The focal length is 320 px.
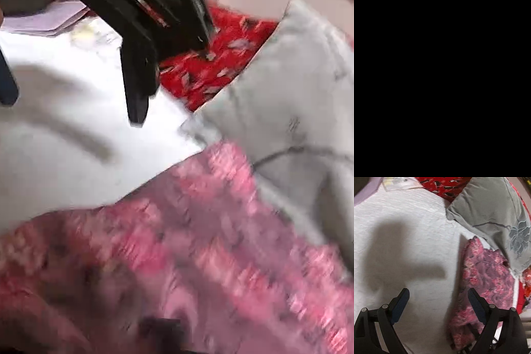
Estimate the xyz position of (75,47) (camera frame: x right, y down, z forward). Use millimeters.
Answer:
(-137, -201, 428)

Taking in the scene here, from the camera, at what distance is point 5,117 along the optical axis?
0.580 feet

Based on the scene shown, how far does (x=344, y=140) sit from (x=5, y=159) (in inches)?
13.08

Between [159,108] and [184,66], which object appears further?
[184,66]

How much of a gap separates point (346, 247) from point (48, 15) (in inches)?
22.17

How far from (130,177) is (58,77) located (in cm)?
14.7

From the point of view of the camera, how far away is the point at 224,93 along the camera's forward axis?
0.38 metres

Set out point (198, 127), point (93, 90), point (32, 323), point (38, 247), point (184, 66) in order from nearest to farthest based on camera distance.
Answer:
point (32, 323) < point (38, 247) < point (93, 90) < point (198, 127) < point (184, 66)

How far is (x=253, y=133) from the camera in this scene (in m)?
0.35

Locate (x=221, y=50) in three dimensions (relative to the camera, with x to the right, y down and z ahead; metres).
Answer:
(0.081, -0.207, 0.484)

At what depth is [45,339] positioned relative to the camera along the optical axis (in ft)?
0.26

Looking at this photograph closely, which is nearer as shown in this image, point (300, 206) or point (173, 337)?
point (173, 337)

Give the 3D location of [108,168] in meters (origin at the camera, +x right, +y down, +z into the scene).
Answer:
(-0.043, -0.005, 0.198)

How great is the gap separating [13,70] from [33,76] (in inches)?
0.78

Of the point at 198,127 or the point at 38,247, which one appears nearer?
the point at 38,247

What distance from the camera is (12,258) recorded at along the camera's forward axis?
0.10 meters

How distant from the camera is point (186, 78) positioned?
19.66 inches

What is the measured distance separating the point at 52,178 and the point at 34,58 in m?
0.21

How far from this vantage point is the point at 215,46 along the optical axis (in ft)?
1.62

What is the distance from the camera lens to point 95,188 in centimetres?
17.1

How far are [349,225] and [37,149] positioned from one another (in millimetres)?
320

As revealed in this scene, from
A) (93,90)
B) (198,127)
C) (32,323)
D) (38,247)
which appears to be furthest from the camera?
(198,127)

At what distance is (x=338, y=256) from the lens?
325mm
